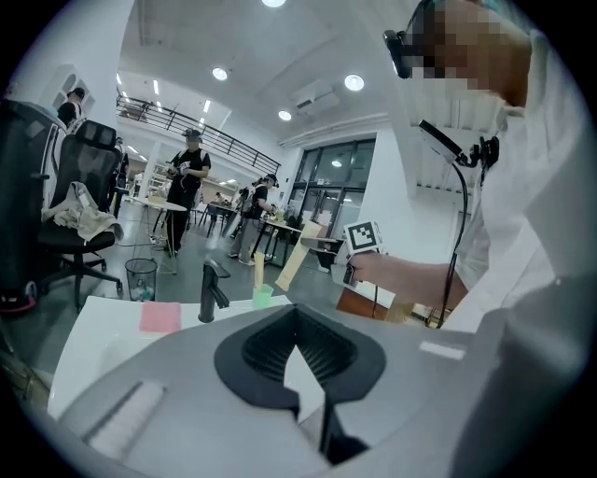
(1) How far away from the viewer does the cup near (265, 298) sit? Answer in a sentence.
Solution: Relative to the camera, the cup near (265, 298) sits at a depth of 0.44 metres.
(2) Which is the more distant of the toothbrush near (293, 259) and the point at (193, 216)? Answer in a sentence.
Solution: Between the toothbrush near (293, 259) and the point at (193, 216), the greater distance from the camera belongs to the point at (193, 216).
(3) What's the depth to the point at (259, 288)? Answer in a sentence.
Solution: The image puts the point at (259, 288) at a depth of 0.44 metres.
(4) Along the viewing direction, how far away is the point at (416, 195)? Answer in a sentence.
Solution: Seen from the camera, the point at (416, 195) lies at a depth of 2.67 metres.
